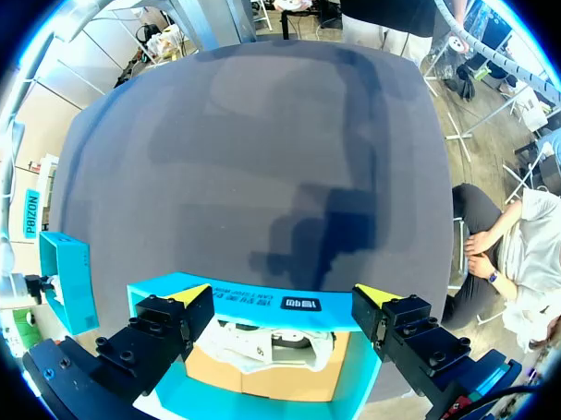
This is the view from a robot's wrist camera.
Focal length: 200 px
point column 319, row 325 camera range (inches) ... 7.5
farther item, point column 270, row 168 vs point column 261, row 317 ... point column 270, row 168
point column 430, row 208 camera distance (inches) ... 12.6
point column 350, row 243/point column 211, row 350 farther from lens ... point column 350, row 243
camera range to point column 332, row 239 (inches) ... 13.1
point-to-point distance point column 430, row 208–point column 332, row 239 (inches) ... 9.0
